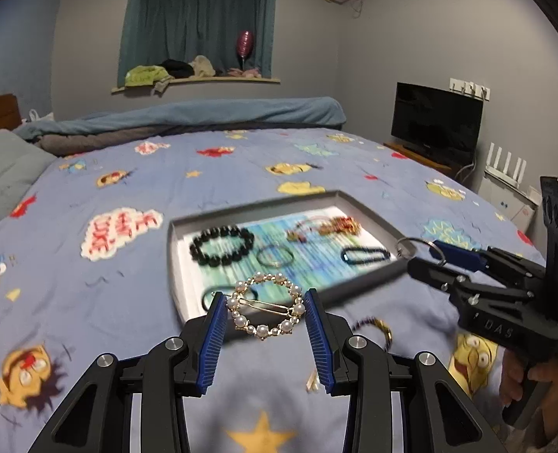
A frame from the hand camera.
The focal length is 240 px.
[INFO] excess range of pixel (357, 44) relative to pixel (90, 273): 154.9 centimetres
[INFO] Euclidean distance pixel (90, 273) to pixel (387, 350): 37.1 centimetres
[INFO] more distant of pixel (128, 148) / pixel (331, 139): pixel (331, 139)
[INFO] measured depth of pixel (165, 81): 167.3 centimetres
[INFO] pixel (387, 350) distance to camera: 18.9 centimetres
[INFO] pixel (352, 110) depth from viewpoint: 216.4 centimetres
